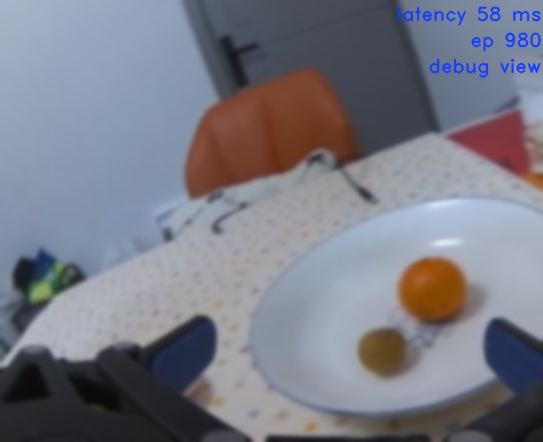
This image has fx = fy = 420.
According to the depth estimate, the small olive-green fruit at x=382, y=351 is 21.7 centimeters from the camera.
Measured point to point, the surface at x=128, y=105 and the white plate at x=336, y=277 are 168.0 centimeters apart.
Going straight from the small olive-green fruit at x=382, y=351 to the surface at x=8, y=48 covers 214.7 centimeters.
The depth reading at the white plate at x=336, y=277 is 31.6 centimeters.
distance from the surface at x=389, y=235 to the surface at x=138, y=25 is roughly 171.2 centimeters
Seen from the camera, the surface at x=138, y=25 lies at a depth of 163.4 centimeters.
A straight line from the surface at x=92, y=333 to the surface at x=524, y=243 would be 46.4 centimeters long.
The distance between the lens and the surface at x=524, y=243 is 23.5 centimeters.
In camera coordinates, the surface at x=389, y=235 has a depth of 32.2 centimeters.
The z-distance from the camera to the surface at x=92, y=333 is 46.8 centimeters.
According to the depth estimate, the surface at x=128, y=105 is 174.4 centimeters from the camera.
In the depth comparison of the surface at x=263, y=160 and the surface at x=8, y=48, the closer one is the surface at x=263, y=160.
